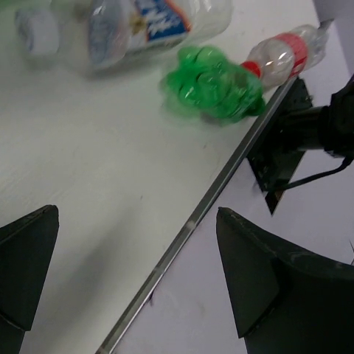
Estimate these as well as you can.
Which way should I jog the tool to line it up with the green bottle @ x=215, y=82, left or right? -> right
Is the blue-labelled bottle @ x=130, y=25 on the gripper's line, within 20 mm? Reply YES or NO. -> NO
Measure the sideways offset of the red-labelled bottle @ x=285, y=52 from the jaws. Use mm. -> 180 mm right
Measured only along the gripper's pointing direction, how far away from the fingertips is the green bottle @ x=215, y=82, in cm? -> 16.0 cm
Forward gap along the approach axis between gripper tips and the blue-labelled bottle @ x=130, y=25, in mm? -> 129 mm
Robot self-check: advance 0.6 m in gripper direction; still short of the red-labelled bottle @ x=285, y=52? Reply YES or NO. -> NO
